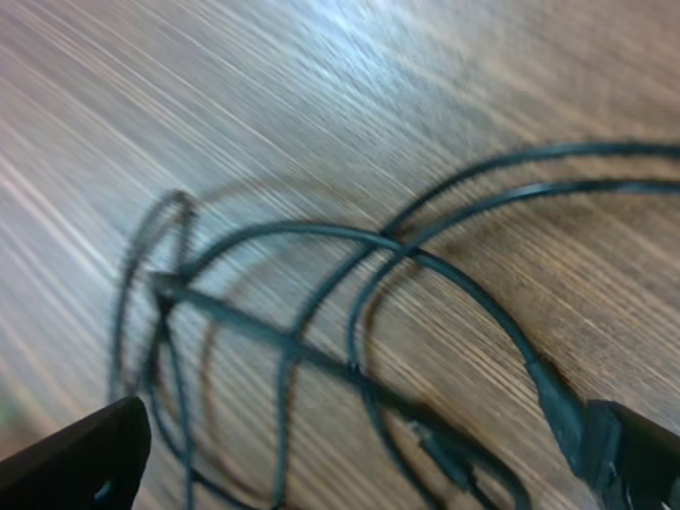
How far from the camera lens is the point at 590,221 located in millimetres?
126

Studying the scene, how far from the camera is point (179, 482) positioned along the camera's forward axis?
0.695 ft

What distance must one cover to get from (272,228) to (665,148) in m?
0.126

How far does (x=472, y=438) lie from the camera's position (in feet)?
0.488

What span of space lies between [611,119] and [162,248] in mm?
171

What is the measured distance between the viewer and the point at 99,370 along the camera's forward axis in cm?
22.5

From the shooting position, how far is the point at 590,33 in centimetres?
12.0

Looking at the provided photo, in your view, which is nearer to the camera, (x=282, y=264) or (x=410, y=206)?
(x=410, y=206)

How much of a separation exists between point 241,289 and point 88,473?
107 millimetres

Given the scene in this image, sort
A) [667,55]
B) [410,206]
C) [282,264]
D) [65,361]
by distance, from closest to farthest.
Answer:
1. [667,55]
2. [410,206]
3. [282,264]
4. [65,361]

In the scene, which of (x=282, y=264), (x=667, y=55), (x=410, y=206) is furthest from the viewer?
(x=282, y=264)

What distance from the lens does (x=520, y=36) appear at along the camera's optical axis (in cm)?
12.8

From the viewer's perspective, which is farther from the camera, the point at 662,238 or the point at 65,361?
the point at 65,361

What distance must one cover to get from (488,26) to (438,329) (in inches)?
3.71

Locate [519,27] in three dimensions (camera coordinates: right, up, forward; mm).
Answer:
(52, 66, 128)

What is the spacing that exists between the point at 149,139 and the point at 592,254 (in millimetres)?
171

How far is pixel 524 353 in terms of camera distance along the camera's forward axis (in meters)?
0.135

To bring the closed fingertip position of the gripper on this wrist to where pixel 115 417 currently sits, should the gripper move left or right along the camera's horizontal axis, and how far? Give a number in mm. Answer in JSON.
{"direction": "left", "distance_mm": 47}

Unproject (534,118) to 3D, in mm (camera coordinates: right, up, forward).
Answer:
(57, 40, 129)

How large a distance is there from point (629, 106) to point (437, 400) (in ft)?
0.347

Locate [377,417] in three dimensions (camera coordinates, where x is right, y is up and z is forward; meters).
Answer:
(0.014, -0.058, 0.163)

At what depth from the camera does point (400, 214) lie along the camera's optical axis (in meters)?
0.151

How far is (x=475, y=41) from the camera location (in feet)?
0.439

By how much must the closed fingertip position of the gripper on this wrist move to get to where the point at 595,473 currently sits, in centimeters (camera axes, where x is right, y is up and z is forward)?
(4.5, -1.0, -0.5)

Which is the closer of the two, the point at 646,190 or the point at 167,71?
the point at 646,190

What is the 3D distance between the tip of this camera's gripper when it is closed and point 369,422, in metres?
0.075

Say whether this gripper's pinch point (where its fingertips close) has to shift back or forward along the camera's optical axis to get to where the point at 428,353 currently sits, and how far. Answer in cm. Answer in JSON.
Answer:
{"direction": "forward", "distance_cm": 5.7}
